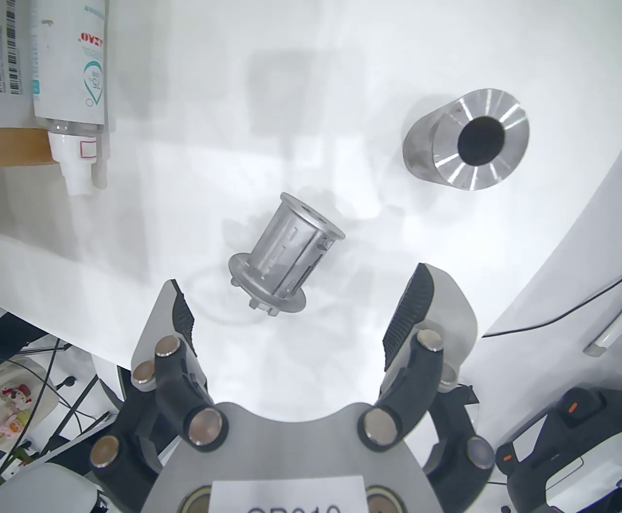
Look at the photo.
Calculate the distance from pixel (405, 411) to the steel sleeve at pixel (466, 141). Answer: 108 millimeters
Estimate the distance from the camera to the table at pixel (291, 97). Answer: 138 millimeters
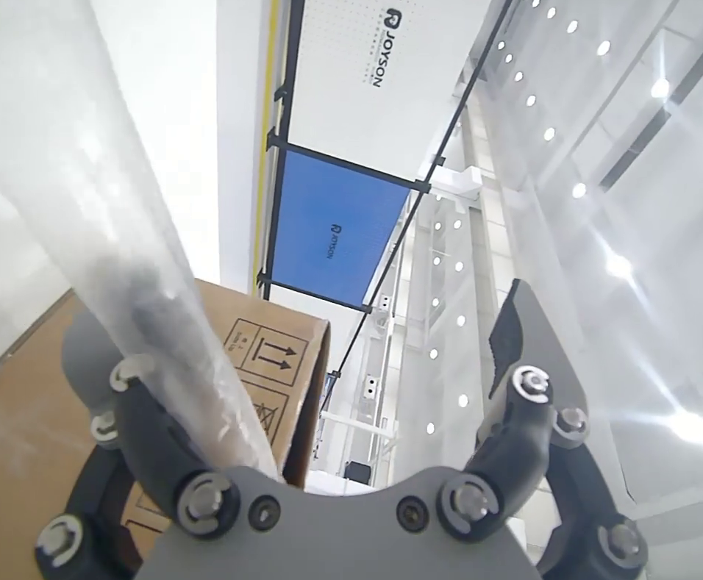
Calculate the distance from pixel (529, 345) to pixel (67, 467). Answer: 207 millimeters
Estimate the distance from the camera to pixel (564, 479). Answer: 78 millimeters
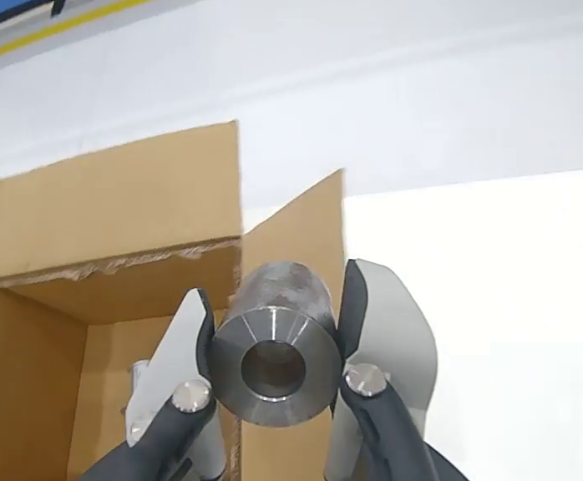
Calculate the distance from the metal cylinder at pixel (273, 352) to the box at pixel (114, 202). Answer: 349 millimeters
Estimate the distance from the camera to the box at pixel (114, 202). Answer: 403 millimeters
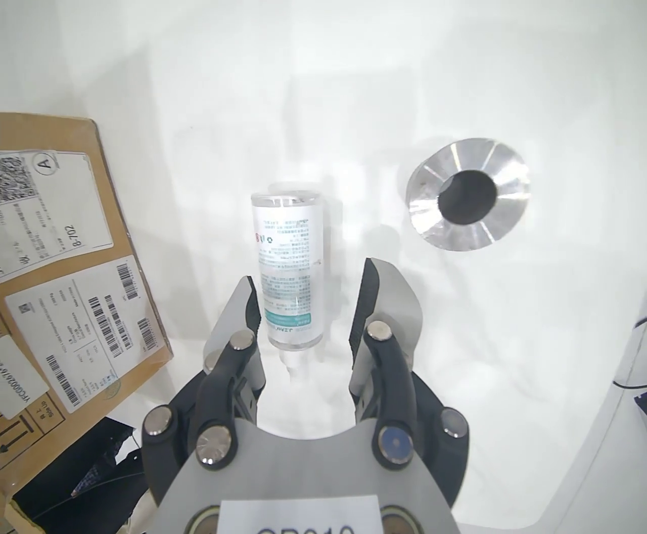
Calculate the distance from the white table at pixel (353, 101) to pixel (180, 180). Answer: 136 millimeters
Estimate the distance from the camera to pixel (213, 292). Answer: 215 millimeters
